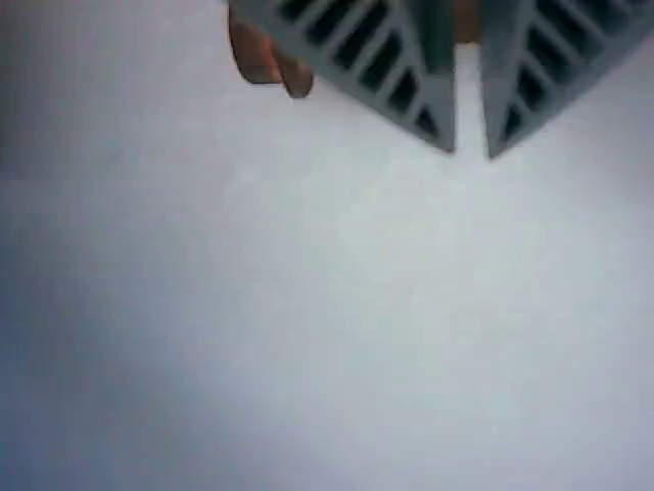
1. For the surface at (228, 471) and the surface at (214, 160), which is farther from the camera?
The surface at (214, 160).
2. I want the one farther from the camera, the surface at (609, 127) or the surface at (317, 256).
The surface at (609, 127).
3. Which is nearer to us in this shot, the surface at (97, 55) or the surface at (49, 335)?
The surface at (49, 335).
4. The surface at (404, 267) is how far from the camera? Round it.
~7 inches.
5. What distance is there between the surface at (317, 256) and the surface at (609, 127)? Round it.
~6 inches.
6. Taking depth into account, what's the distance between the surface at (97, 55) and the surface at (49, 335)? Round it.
~5 inches.
